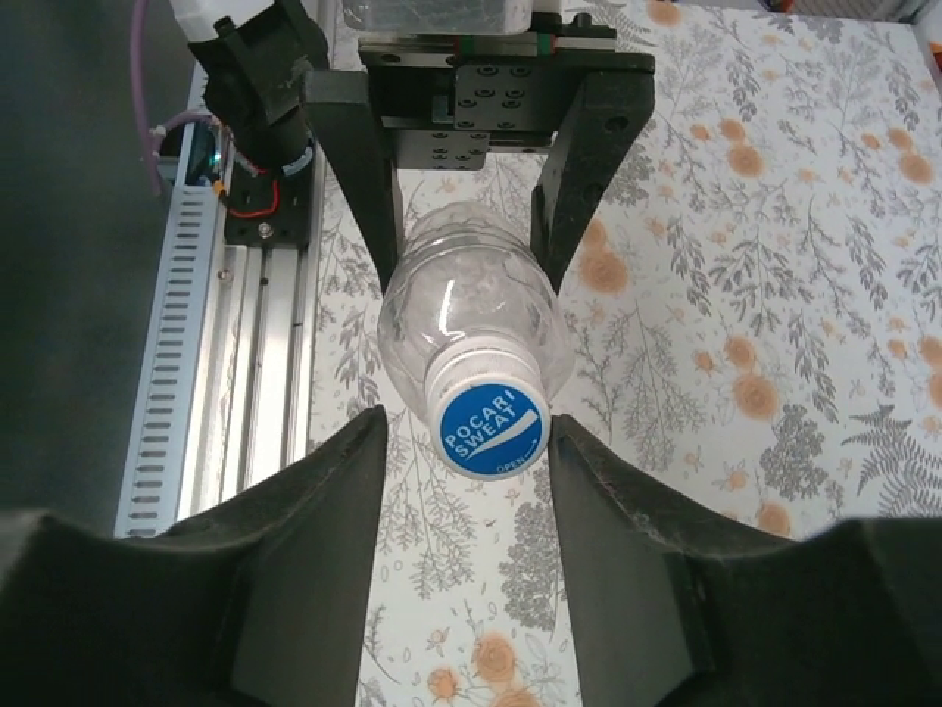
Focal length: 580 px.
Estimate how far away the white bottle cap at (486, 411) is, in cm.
14.7
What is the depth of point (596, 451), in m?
0.114
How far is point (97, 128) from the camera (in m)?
0.521
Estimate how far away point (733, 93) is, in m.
0.641
